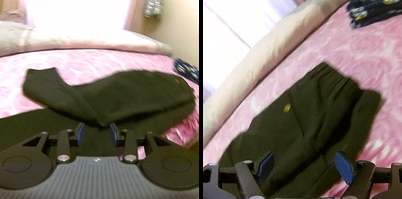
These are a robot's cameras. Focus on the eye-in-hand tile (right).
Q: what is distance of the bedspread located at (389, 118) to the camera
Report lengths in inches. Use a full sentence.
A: From the viewpoint of this photo, the bedspread located at (389, 118) is 7.9 in away.
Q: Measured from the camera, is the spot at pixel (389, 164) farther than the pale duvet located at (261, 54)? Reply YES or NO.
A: NO
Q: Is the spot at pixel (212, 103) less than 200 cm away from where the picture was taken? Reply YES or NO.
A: YES
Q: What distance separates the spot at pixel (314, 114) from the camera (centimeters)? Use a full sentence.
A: Seen from the camera, the spot at pixel (314, 114) lies at a depth of 24.5 cm.
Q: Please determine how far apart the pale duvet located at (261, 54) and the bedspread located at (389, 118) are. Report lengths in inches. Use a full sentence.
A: As the crow flies, the pale duvet located at (261, 54) to the bedspread located at (389, 118) is 26.2 in.
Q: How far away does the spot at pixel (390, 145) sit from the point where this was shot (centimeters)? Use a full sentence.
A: From where the picture was taken, the spot at pixel (390, 145) is about 17.3 cm away.
